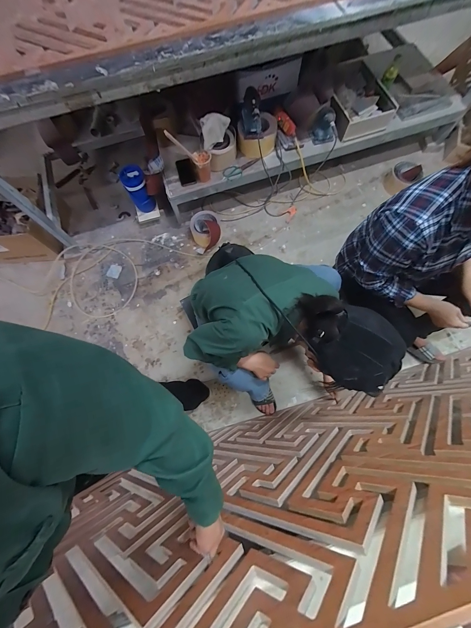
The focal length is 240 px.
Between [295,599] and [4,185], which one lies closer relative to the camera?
[295,599]

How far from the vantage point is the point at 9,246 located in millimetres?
1396

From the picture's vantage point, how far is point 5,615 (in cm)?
27.2

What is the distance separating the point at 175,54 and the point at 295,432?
4.338 ft

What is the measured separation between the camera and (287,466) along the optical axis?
2.282ft

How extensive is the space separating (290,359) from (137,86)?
1.246 metres

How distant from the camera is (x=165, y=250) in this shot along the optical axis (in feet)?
4.960

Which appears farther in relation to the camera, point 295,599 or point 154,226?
point 154,226

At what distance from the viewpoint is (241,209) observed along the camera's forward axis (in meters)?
1.549

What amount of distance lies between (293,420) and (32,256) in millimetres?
1753

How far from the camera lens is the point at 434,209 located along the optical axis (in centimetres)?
64.3

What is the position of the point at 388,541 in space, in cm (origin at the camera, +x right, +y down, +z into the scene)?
(24.5, 36.4, 39.2)

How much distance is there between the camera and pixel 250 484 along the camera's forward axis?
0.658m

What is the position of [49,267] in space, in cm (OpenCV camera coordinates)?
(-118.5, -29.6, 155.9)

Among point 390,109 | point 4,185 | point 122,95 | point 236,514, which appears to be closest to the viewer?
point 236,514

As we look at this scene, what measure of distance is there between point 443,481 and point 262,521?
370mm

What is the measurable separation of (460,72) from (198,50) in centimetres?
188.4

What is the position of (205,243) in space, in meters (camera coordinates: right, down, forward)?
(-0.174, -0.408, 1.423)

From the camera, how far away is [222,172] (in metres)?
1.286

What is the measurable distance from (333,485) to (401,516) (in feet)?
0.506

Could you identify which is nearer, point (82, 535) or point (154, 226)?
point (82, 535)

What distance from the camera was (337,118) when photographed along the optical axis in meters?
1.211

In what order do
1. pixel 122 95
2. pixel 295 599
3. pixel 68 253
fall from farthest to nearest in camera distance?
pixel 68 253 > pixel 122 95 > pixel 295 599
